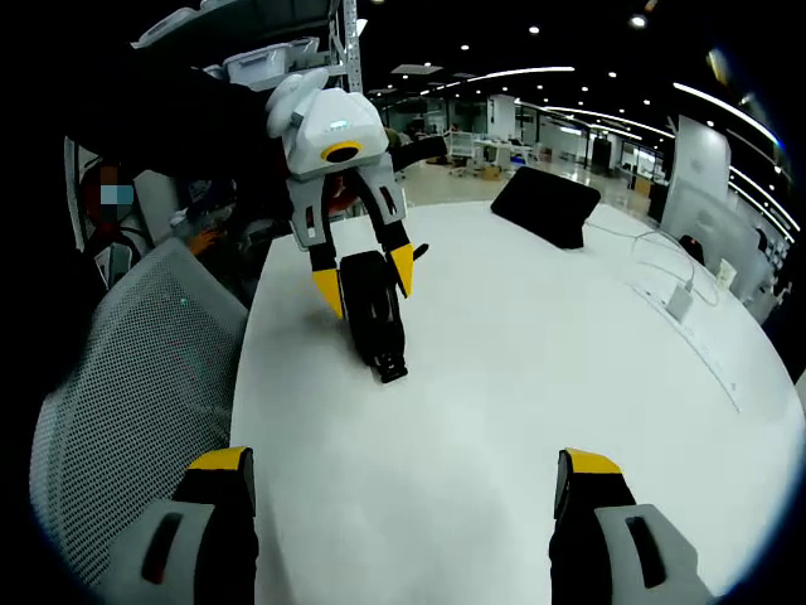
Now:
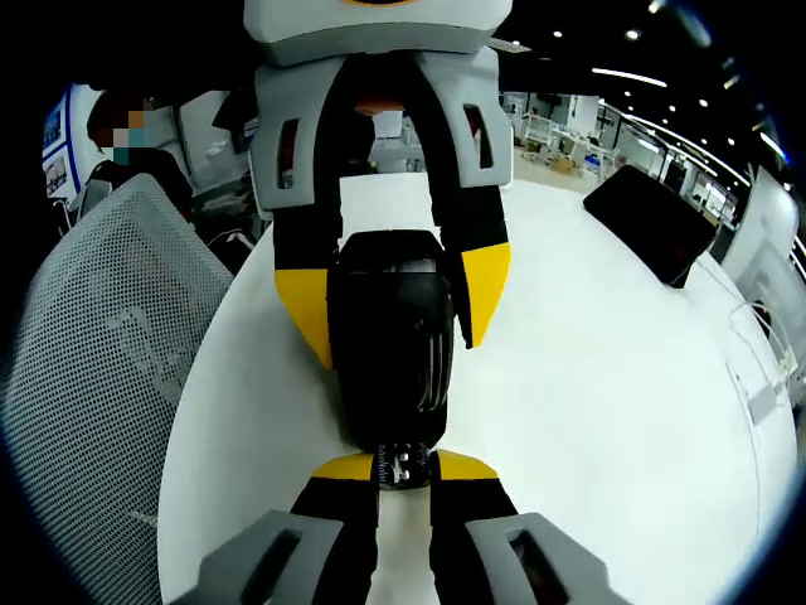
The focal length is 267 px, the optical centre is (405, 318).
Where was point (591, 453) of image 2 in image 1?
[507, 344]
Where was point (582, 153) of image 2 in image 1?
[506, 156]
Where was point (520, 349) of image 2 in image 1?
[449, 303]
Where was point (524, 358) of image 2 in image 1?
[452, 306]
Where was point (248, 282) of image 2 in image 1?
[265, 306]
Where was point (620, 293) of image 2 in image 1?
[518, 260]
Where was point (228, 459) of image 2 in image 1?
[288, 400]
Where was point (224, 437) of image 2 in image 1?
[282, 390]
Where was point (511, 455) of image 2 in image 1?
[456, 351]
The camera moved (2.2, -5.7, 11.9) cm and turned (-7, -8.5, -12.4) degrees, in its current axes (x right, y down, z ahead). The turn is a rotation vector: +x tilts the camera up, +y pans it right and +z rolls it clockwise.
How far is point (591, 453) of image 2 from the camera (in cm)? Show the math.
In image 1: (507, 344)
Lens distortion: too large to triangulate
Depth ~ 11.3 cm
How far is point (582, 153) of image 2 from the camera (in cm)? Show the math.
In image 1: (506, 156)
Lens distortion: too large to triangulate
Depth ~ 267.5 cm
